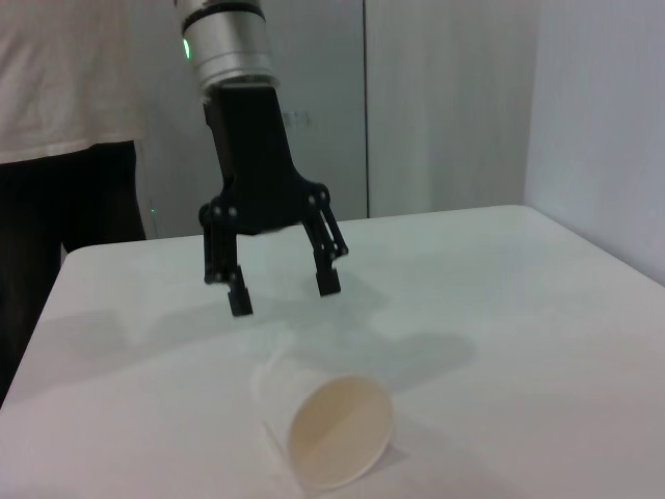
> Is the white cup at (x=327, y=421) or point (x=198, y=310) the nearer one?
the white cup at (x=327, y=421)
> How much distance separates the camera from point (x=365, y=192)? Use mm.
around 2063mm
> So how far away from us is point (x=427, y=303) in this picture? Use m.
around 0.61m
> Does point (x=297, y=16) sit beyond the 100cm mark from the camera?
yes
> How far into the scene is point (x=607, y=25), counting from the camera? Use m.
around 0.69m
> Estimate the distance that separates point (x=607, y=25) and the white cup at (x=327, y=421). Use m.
around 0.53m
